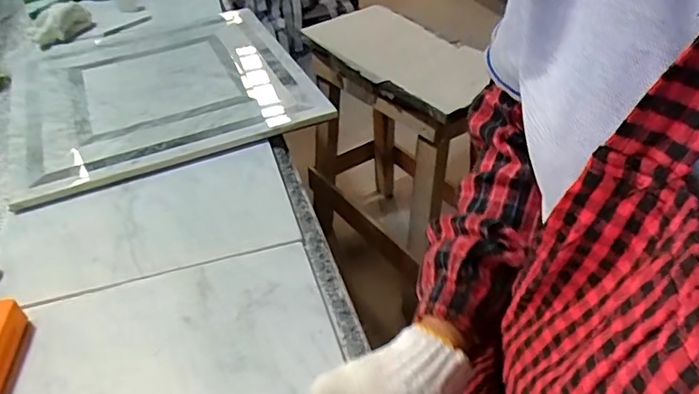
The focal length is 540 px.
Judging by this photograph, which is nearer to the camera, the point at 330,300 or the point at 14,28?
the point at 330,300

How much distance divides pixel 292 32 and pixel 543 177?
2366mm

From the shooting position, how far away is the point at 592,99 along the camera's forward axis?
0.722 ft

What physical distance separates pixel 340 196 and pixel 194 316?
1.16 metres

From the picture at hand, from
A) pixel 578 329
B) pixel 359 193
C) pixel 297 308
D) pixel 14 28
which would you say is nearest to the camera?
pixel 578 329

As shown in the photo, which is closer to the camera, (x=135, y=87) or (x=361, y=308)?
(x=135, y=87)

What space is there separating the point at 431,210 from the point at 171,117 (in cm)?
66.8

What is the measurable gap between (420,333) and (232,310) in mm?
209

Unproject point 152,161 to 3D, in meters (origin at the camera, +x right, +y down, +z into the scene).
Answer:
(-0.238, -0.043, 0.645)

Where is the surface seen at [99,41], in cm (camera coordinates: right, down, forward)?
(-46.9, -29.1, 100.0)

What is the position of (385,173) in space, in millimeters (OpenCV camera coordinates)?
(113, -73, 1721)

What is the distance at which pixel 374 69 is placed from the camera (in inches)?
48.79

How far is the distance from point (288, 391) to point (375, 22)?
106.2cm

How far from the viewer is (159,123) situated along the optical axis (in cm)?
70.8

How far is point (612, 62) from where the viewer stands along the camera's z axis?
214mm

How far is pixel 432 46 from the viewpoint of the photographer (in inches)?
47.97

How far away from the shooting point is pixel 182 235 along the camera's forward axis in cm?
57.2

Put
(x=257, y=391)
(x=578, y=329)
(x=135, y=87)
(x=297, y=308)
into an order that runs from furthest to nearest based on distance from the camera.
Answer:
(x=135, y=87) > (x=297, y=308) > (x=257, y=391) > (x=578, y=329)

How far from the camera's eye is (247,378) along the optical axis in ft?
1.42

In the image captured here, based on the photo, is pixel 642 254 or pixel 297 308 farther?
pixel 297 308

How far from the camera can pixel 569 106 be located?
0.753 ft

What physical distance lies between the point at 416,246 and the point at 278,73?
660 millimetres

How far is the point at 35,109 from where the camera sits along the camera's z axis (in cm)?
78.3
